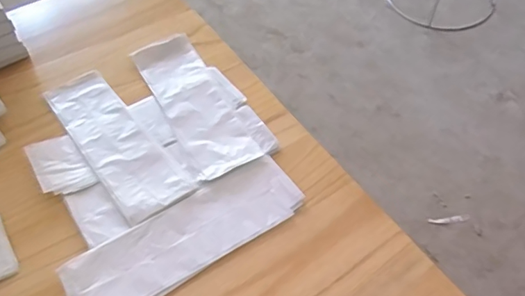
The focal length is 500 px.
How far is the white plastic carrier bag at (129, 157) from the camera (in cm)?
61.7
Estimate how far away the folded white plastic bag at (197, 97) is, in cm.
65.8
